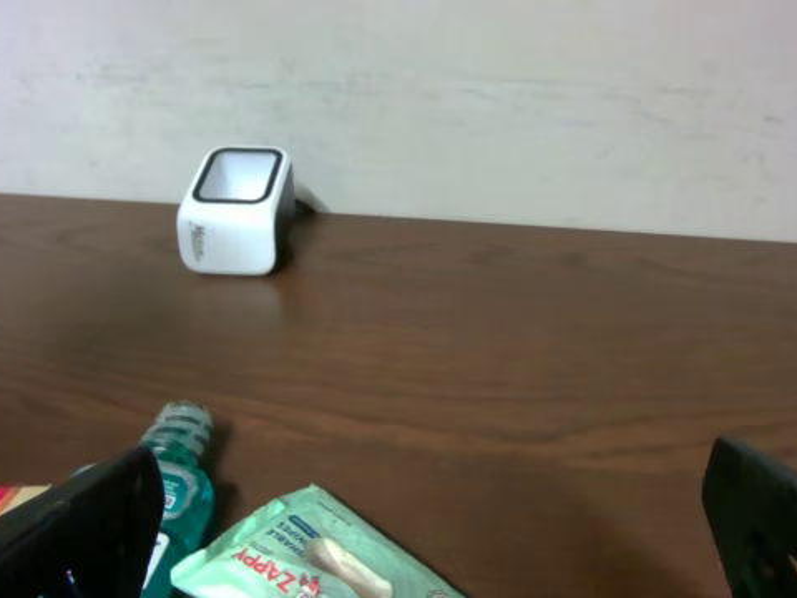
Q: Is the horizontal gap from the Listerine bottle @ (175, 439) to the left edge bigger than half the image width?
A: No
Q: If you cut the photo vertically between the packet @ (301, 550) and the Listerine bottle @ (175, 439), would the Listerine bottle @ (175, 439) be on the right-hand piece?
A: No
Q: After mirroring the image top-to-bottom, on which side of the gripper, left or right, would the packet @ (301, 550) sit?
A: Left
